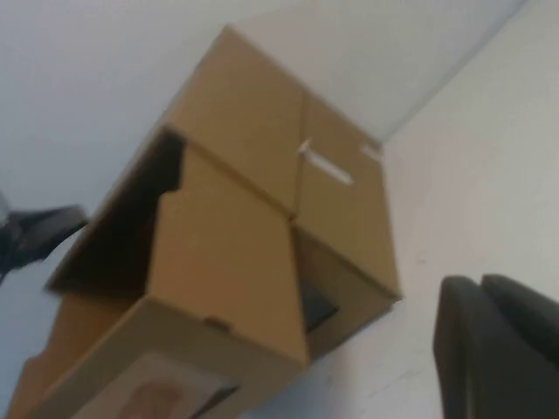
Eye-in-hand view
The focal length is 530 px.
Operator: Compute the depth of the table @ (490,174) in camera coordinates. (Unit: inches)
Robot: 22.1 in from the camera.
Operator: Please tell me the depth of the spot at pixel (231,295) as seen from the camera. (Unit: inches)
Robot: The depth is 15.1 in.
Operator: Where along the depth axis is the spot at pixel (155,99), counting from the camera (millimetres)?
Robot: Its depth is about 868 mm.
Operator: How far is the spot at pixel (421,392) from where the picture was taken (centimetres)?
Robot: It's roughly 45.0 cm from the lens.
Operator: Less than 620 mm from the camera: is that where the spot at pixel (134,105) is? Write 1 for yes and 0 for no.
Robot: 0
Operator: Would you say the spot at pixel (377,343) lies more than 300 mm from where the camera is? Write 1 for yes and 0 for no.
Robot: 1
